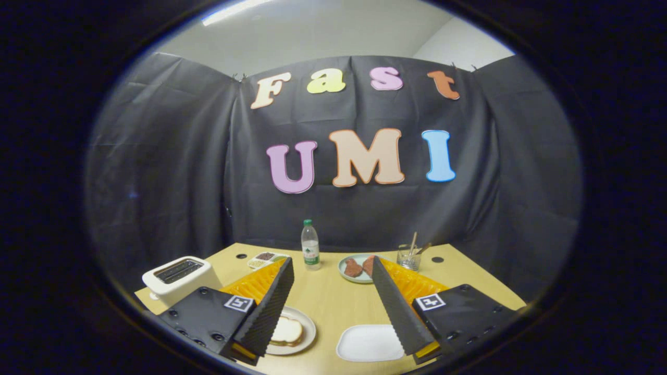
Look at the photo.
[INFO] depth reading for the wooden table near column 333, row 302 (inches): 16.4
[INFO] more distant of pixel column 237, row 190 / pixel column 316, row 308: pixel column 237, row 190
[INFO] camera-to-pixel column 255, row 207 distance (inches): 38.5
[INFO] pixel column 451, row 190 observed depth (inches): 30.6
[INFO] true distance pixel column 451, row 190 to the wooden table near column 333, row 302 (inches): 32.2
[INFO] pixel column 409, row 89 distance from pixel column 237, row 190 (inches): 51.5
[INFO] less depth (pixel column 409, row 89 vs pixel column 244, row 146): pixel column 409, row 89
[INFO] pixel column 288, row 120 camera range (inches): 36.4
